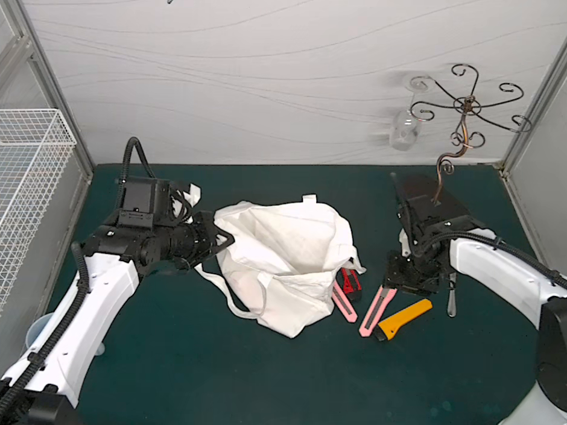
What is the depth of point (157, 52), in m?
1.004
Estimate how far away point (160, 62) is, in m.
1.032
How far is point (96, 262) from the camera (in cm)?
54.0
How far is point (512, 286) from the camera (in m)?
0.555
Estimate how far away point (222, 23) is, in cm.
93.6
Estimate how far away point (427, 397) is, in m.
0.845
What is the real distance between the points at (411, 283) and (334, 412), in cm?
28.2
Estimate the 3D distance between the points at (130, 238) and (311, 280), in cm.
33.5
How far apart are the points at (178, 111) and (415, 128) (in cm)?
58.6
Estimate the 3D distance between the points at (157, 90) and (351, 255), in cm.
63.0
